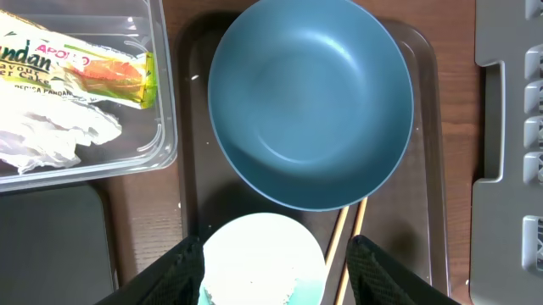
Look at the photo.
farther from viewpoint the surface at (302, 115) vs the wrapper at pixel (102, 72) - the surface at (302, 115)
closer to camera (the white bowl at pixel (263, 259) vs the surface at (66, 157)) - the surface at (66, 157)
the surface at (127, 270) distance from viewpoint - 250 mm
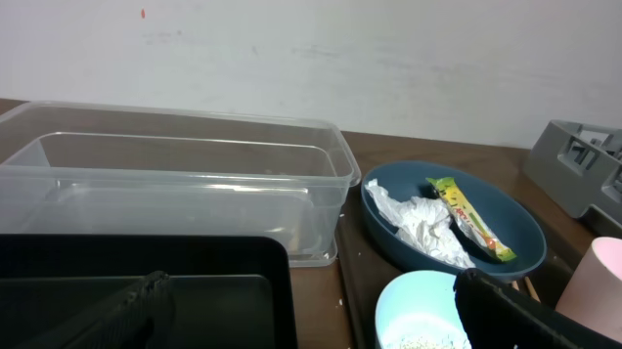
farther from viewpoint the black tray at pixel (213, 301) vs the surface at (577, 116) - the surface at (577, 116)
closer to camera (the surface at (498, 314) vs the surface at (211, 125)) - the surface at (498, 314)
the surface at (86, 291) distance from viewpoint - 258 mm
